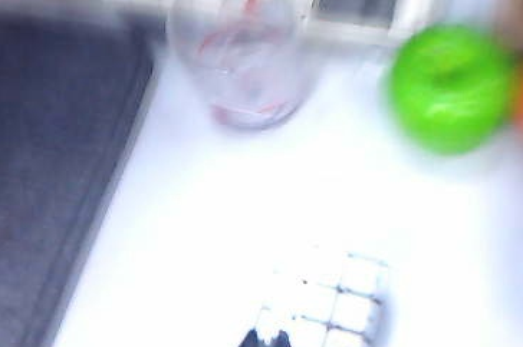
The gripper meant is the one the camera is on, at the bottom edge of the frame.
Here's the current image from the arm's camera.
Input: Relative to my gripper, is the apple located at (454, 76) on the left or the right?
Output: right
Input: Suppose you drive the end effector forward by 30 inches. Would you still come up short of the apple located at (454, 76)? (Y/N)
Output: N
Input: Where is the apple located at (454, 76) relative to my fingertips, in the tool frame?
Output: right 3.1 inches, down 4.5 inches, forward 10.7 inches
